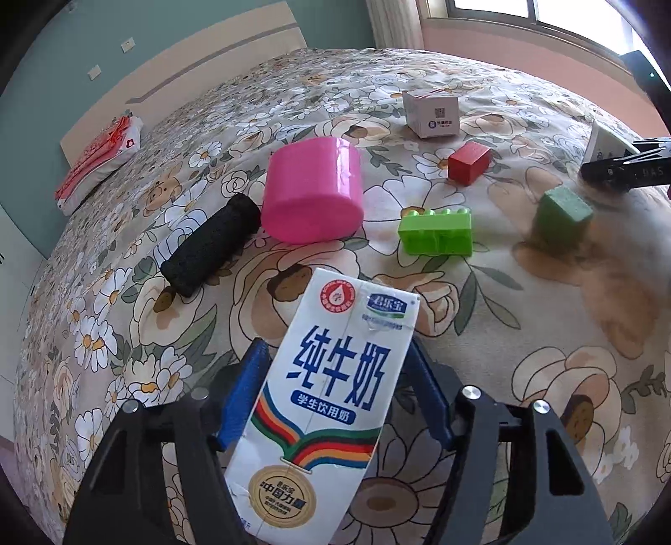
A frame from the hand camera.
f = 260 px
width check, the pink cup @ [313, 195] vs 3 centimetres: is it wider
Yes
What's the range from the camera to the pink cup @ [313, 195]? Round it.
14 centimetres
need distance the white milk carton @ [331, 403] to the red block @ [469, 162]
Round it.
18 centimetres
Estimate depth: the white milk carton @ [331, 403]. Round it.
8 centimetres
